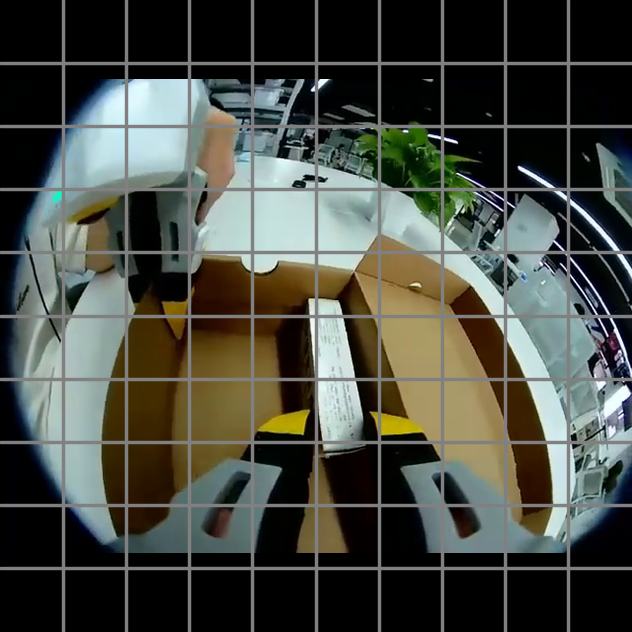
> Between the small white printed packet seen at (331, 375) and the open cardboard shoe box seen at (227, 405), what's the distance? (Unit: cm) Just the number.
9.6
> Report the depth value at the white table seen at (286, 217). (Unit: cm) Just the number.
40.9
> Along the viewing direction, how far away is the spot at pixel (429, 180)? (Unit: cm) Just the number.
39.2
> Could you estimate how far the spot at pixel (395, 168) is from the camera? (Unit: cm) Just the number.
39.7
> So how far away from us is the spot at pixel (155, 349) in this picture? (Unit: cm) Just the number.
10.6
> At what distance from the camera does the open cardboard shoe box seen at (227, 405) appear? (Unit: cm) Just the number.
14.7
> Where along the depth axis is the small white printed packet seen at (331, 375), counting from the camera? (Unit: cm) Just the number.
12.6
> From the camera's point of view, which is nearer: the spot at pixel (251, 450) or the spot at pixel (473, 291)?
spot at pixel (251, 450)
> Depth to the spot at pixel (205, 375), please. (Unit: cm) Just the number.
15.5
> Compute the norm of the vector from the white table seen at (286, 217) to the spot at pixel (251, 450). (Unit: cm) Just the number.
44.5
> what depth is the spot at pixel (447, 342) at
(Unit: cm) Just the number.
16.8
